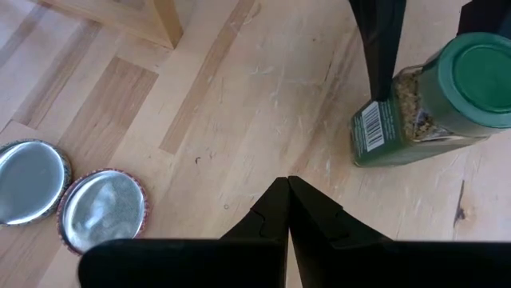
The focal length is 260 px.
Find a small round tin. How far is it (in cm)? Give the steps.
Pixel: (101, 212)
Endpoints: (58, 221), (145, 194)
Size in the image = √((145 − 58)² + (221 − 194)²) = 91 px
Real size ≈ 6.2 cm
Depth = focal length × real size / size in the image = 260 × 6.2 / 91 = 17.7 cm
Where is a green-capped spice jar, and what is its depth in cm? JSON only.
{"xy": [445, 108], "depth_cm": 10.8}
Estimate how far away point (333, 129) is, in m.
0.211
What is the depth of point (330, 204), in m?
0.080
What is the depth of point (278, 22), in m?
0.234
